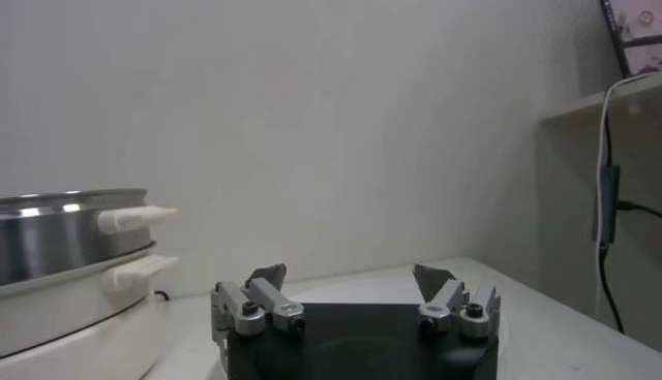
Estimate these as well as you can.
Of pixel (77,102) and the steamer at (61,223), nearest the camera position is the steamer at (61,223).
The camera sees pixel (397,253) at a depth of 72.8 centimetres.
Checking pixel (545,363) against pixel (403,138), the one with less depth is pixel (545,363).
